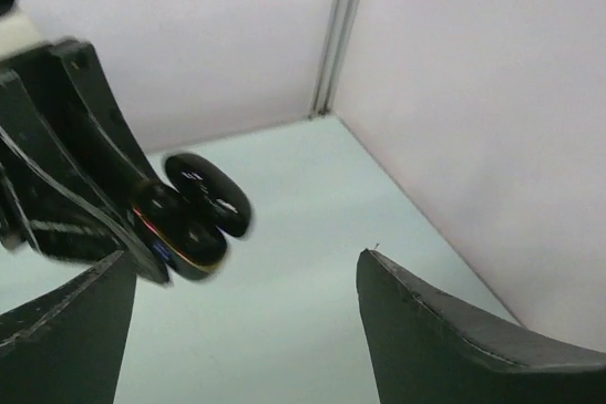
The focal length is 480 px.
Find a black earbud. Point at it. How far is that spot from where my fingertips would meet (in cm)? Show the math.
Where the fingertips would meet: pixel (246, 259), depth ≈ 14.9 cm
Black earbud: pixel (206, 186), depth ≈ 21.6 cm
Forward = object depth − fingertip depth = 21.6 − 14.9 = 6.7 cm
Right of the fingertips ≈ -1.8 cm
Down from the fingertips ≈ -2.5 cm
Distance = √(forward² + right² + down²) = √(6.7² + (-1.8)² + (-2.5)²) = 7.4 cm
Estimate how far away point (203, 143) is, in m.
0.828
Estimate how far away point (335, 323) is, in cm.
61.0
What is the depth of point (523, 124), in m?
0.570
